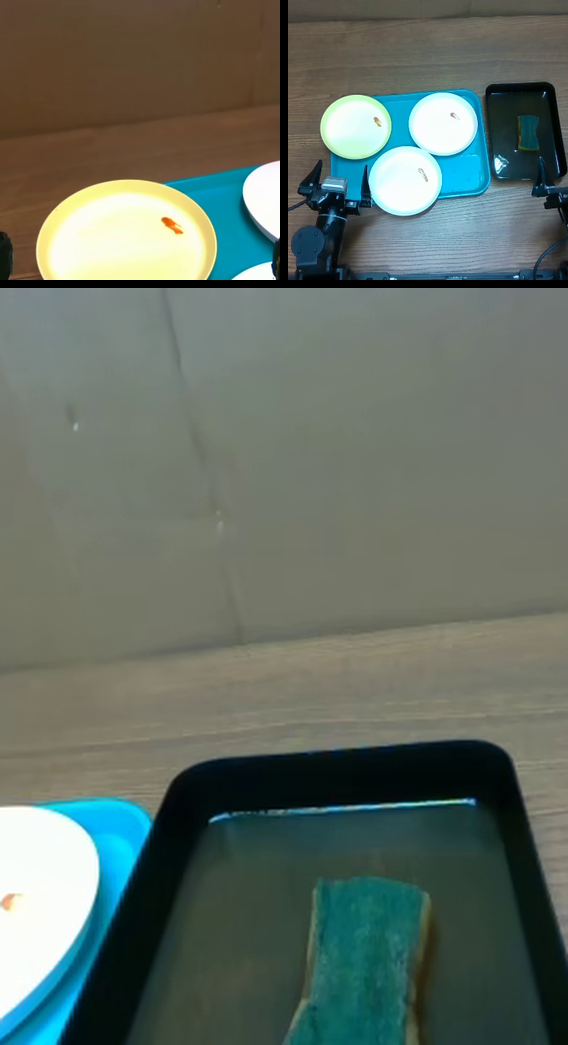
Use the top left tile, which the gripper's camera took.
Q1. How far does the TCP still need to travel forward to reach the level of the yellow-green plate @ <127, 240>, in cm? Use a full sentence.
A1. In the pointing direction, the distance still to close between the jaws and the yellow-green plate @ <127, 240> is 16.1 cm.

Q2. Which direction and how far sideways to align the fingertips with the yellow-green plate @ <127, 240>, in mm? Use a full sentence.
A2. The sideways correction needed to align the end effector with the yellow-green plate @ <127, 240> is 16 mm left.

